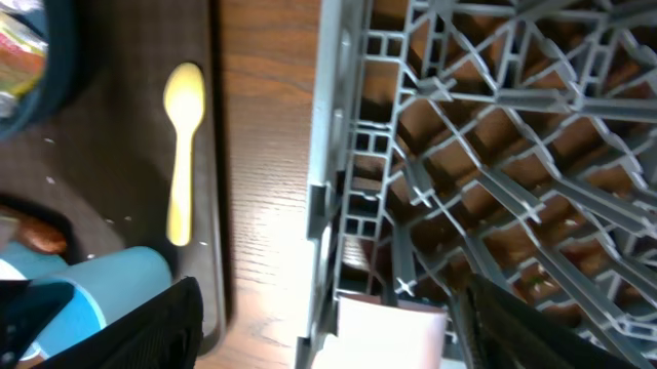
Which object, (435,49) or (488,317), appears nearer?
(488,317)

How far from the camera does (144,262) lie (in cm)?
29.1

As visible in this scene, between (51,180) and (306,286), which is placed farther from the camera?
(51,180)

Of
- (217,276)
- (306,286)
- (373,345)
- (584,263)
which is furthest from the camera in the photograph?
(217,276)

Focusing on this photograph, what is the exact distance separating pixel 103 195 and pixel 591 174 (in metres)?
0.401

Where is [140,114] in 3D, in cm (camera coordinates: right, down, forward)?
(-15.8, -5.9, 28.3)

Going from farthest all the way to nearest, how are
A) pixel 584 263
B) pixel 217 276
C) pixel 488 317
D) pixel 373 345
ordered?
pixel 217 276, pixel 584 263, pixel 373 345, pixel 488 317

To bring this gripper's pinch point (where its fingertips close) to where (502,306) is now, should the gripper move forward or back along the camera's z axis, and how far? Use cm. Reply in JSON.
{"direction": "back", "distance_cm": 2.1}

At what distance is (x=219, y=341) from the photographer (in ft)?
1.057

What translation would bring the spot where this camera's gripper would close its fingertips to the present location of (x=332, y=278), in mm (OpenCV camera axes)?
(6, 41, 171)

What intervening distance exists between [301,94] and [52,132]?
23.6 cm

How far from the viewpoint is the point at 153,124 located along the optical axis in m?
0.283

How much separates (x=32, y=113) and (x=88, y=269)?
0.125m

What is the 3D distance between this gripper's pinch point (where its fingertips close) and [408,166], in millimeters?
139

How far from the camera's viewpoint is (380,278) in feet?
0.883

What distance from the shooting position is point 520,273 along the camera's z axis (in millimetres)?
260

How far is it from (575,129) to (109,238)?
0.405m

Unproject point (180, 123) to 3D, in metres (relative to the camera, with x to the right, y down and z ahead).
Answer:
(-0.120, -0.049, 0.274)

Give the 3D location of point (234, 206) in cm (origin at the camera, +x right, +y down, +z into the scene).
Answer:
(-8.0, 2.1, 29.4)

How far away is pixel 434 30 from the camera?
0.218m

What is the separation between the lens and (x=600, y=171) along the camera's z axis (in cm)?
22.5

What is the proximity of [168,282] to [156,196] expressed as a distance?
0.265 feet

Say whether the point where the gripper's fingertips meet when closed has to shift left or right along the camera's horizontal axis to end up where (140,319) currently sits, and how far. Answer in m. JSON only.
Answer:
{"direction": "left", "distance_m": 0.038}

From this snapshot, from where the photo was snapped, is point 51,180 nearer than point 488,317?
No

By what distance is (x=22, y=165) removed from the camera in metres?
0.317

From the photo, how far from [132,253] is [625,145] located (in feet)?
1.265

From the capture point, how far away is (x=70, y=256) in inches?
13.28
